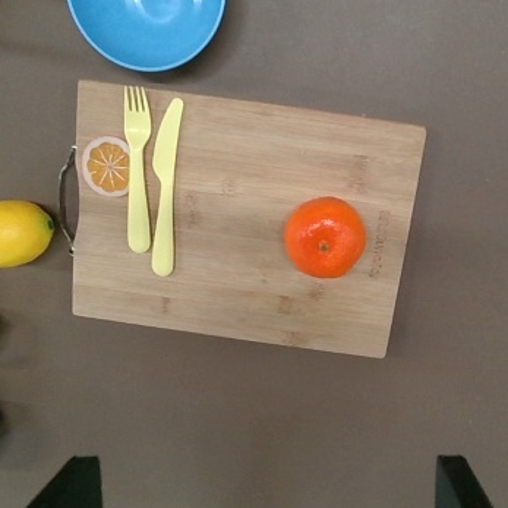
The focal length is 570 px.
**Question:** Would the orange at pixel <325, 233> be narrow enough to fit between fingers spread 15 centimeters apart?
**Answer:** yep

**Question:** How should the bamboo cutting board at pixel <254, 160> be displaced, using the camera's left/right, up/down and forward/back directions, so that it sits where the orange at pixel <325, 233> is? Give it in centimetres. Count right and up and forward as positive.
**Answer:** [7, -7, -4]

